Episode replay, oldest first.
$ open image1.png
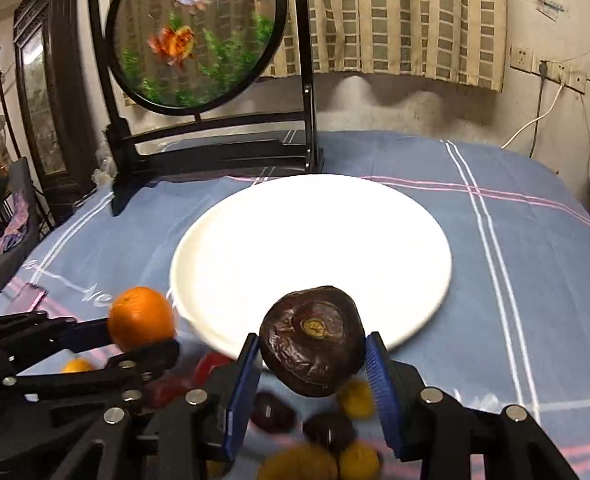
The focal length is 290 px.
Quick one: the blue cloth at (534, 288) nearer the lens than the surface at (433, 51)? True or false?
true
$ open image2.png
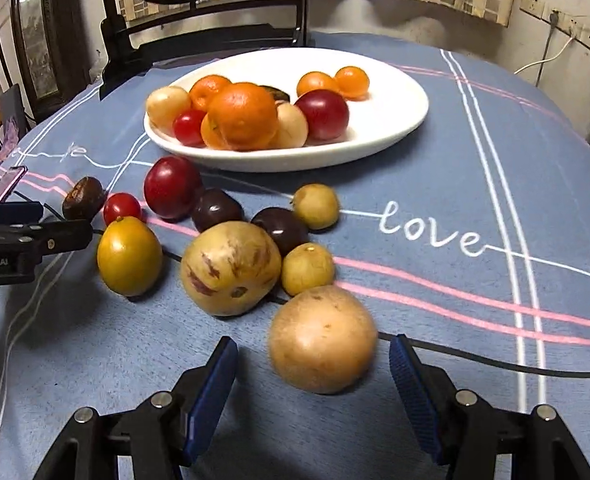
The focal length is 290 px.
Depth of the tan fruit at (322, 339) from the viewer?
101 mm
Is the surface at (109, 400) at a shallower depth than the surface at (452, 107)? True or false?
true
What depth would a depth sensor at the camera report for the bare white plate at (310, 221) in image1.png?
330 mm
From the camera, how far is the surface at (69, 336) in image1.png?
130 mm
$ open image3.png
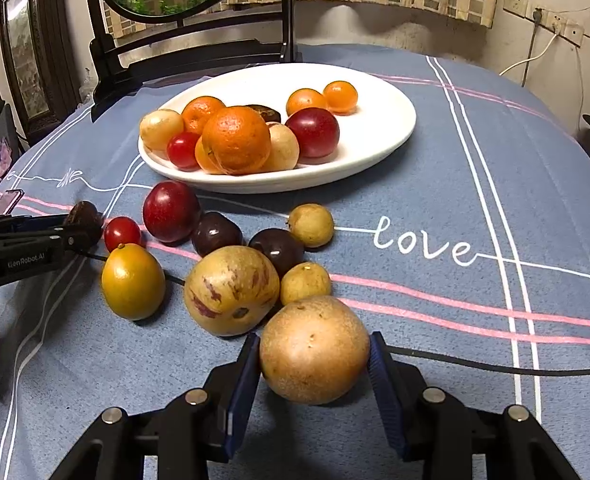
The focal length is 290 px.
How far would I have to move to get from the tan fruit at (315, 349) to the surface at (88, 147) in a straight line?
395 mm
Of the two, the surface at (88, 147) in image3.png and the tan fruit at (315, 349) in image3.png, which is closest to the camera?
the tan fruit at (315, 349) in image3.png
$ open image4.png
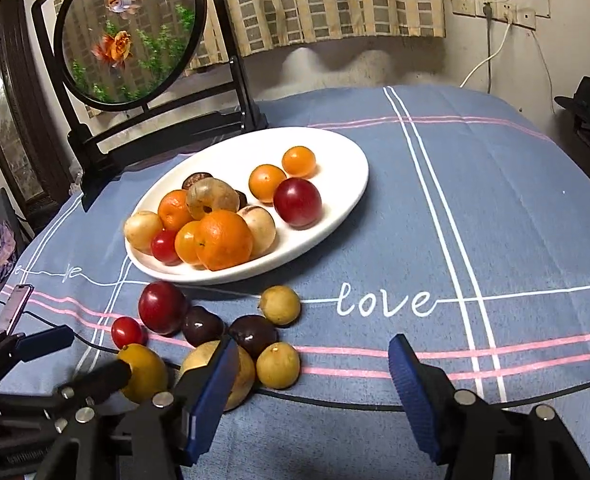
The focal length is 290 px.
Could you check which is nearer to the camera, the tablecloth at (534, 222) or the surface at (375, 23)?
the tablecloth at (534, 222)
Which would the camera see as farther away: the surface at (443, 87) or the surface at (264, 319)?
the surface at (443, 87)
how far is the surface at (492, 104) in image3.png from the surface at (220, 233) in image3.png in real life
366 mm
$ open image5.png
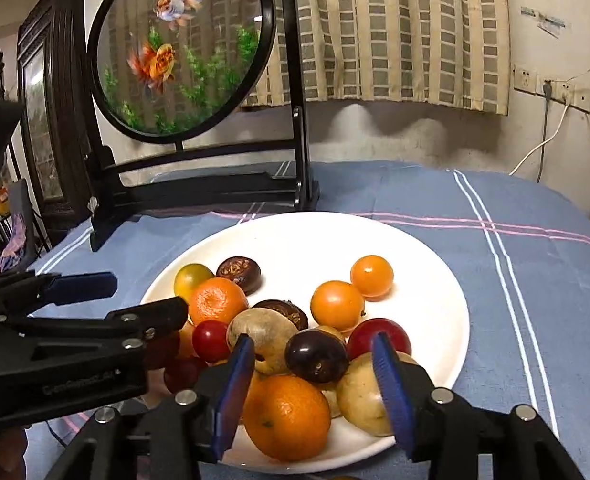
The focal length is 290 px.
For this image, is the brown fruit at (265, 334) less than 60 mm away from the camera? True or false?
false
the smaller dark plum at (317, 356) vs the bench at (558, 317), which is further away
the bench
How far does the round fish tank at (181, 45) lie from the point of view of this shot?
293 mm
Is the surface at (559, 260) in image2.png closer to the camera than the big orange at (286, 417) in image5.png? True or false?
false
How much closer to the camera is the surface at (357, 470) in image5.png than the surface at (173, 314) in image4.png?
73 mm
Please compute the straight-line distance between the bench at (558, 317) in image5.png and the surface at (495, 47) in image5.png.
768 mm
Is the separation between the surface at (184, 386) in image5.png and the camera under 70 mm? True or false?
false
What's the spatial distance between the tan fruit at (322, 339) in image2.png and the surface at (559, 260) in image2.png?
168 mm
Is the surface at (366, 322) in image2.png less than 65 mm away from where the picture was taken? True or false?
false
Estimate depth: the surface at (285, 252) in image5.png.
296 mm
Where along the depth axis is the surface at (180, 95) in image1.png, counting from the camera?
384 mm
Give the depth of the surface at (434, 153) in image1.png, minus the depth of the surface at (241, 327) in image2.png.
297 mm
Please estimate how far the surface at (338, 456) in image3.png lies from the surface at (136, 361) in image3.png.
115 mm
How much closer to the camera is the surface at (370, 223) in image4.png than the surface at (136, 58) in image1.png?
105 mm
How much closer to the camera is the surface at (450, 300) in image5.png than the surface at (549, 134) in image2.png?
39 mm
